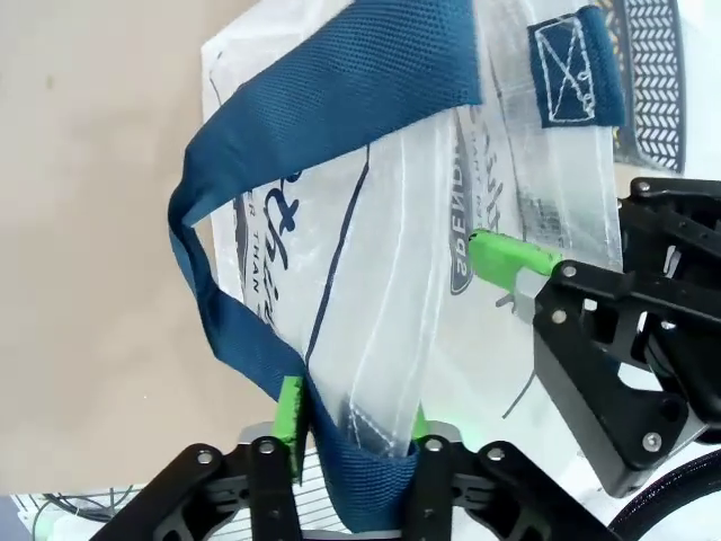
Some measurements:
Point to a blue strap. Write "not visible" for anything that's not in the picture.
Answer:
(339, 102)
